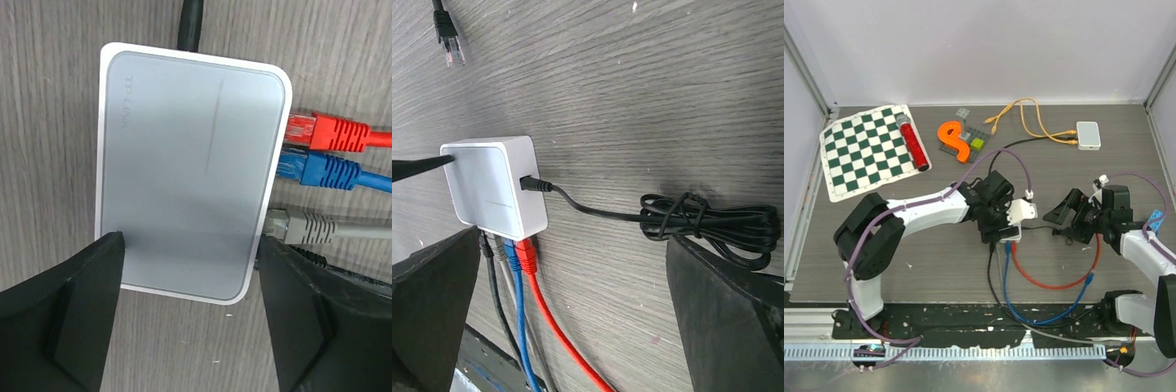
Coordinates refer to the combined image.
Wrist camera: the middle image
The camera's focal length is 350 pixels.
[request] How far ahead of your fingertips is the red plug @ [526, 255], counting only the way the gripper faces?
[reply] Around 52 millimeters.
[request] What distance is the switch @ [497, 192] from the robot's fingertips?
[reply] Around 110 millimeters.
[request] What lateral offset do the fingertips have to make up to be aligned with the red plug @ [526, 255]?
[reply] 34 millimeters left.
